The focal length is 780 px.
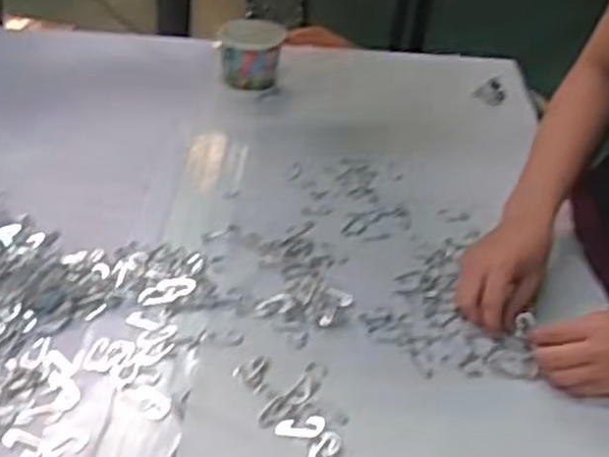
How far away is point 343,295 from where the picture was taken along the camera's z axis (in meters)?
0.78

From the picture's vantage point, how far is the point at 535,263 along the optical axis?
760mm

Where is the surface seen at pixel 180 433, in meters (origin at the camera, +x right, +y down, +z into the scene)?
(-0.101, 0.167, 0.617)

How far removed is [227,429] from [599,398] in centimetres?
31.4

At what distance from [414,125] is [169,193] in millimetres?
376

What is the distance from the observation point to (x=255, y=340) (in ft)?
2.37

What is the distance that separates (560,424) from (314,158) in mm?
460

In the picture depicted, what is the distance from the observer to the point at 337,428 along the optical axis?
0.64 metres

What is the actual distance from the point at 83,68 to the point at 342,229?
0.59 m

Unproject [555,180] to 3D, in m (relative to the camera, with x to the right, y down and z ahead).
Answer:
(0.231, -0.041, 0.796)

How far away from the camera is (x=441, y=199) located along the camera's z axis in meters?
0.97

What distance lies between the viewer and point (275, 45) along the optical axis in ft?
3.71

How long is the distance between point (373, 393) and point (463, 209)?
1.120ft

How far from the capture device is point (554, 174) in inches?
31.56

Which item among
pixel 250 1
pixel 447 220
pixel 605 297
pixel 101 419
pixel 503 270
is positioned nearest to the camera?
pixel 101 419

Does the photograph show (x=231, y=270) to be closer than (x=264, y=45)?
Yes

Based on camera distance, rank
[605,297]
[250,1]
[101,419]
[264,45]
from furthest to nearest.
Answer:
1. [250,1]
2. [264,45]
3. [605,297]
4. [101,419]

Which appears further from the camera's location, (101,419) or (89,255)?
(89,255)

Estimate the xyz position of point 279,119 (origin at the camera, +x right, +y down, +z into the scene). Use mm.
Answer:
(-39, -147, 1115)

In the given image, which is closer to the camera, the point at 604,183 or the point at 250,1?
the point at 604,183

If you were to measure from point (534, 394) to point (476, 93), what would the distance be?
603 mm

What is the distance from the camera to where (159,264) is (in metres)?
0.80

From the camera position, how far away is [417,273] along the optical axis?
0.83m
